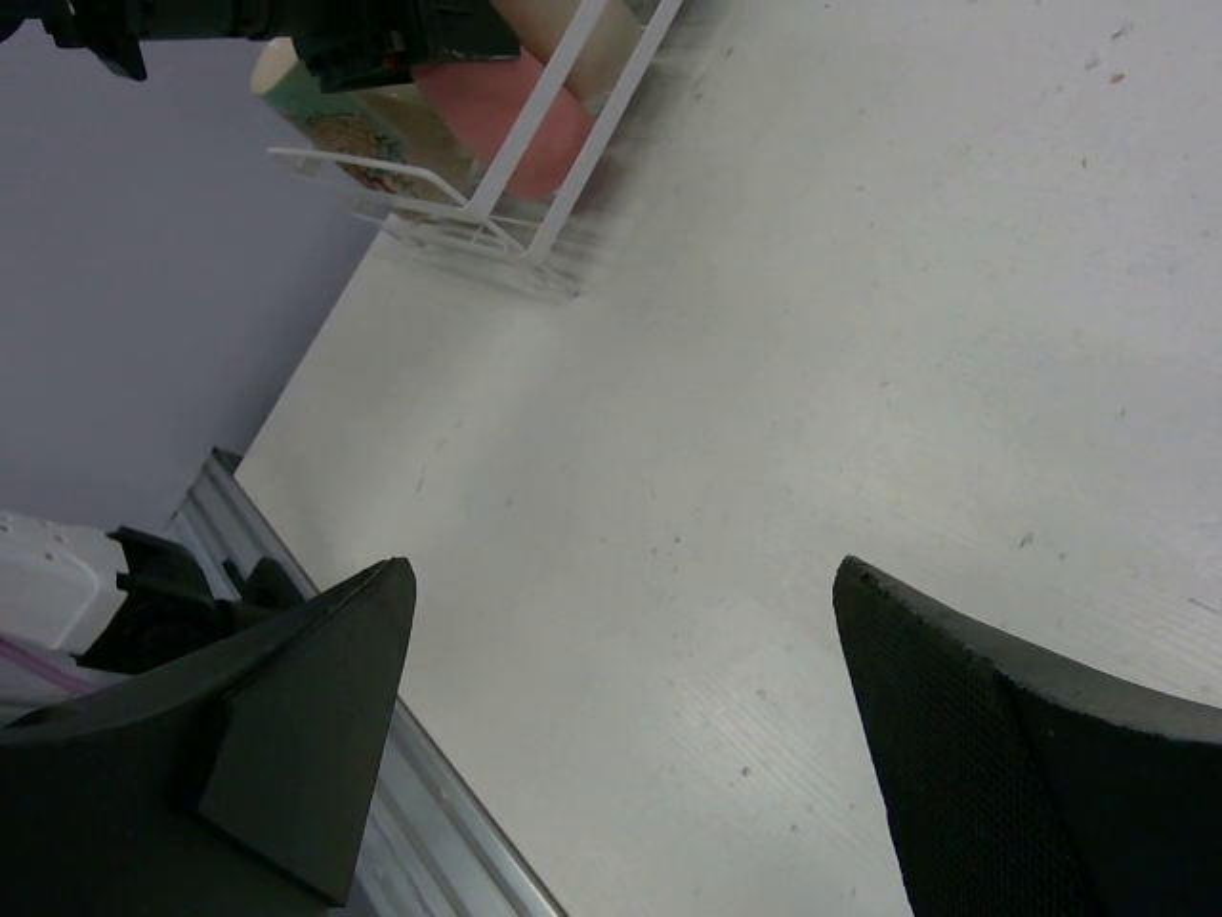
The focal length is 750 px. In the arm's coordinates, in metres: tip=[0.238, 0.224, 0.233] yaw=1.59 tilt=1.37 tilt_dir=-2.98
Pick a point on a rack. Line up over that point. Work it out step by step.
Rack: at (478, 220)
Going straight down, the gripper lands at: (923, 701)
Gap right in the picture ≈ -0.188 m
Gap up in the picture ≈ 0.286 m
Picture right, in the arm's axes = (cos(yaw), sin(yaw)) = (cos(1.59), sin(1.59)) = (-0.019, 1.000)
Picture up, in the arm's axes = (-sin(yaw), cos(yaw)) = (-1.000, -0.019)
Move = gap right × picture right + gap up × picture up = -0.188 × (-0.019, 1.000) + 0.286 × (-1.000, -0.019) = (-0.282, -0.193) m
Goal = tip + move = (0.238, 0.224) + (-0.282, -0.193) = (-0.044, 0.031) m
Length of the move = √((-0.282)² + (-0.193)²) = 0.342 m
Already lined up (within 0.02 m)? 0.342 ≥ 0.02, so no
